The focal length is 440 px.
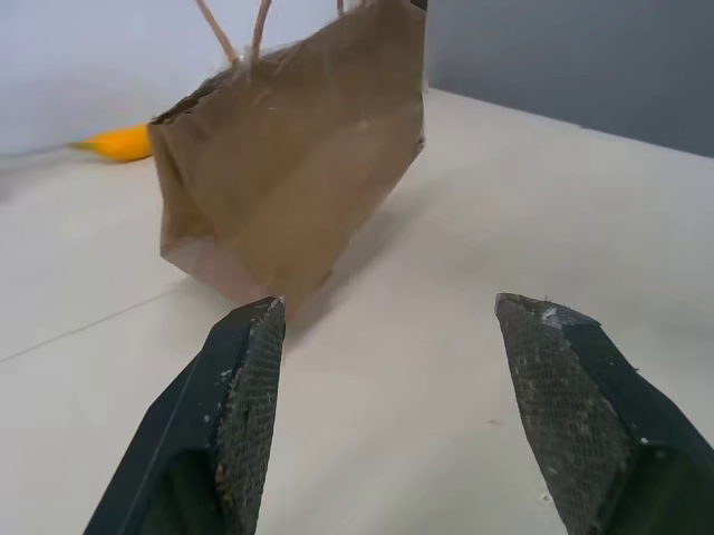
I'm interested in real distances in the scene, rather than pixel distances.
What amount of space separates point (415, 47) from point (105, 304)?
284 millimetres

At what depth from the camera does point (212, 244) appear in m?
0.238

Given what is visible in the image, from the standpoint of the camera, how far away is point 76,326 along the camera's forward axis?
296 mm

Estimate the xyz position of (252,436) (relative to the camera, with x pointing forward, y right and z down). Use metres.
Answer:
(0.071, -0.017, 0.027)

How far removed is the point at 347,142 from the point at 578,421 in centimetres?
25.0

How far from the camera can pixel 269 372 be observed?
0.083m

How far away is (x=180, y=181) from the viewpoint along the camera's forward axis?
217mm

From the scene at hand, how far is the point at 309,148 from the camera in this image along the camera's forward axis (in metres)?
0.271

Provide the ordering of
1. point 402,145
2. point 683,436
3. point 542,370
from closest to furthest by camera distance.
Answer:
point 683,436 → point 542,370 → point 402,145

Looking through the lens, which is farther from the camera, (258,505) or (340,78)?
(340,78)

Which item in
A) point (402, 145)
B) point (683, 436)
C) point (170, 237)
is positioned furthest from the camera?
point (402, 145)

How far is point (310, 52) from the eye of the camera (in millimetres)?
250

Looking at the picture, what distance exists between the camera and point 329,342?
0.908 feet

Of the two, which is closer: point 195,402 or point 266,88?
point 195,402

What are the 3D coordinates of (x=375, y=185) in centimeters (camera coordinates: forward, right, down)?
(31.1, 1.4, -5.9)

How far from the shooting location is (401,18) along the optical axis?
0.919 feet

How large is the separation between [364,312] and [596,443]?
9.40 inches

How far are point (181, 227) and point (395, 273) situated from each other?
162 mm

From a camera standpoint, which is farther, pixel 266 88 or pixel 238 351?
pixel 266 88

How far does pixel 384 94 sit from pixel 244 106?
0.106 meters

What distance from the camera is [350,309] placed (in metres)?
0.303

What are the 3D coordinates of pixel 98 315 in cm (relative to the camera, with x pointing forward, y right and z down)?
(30.4, -17.9, 3.3)
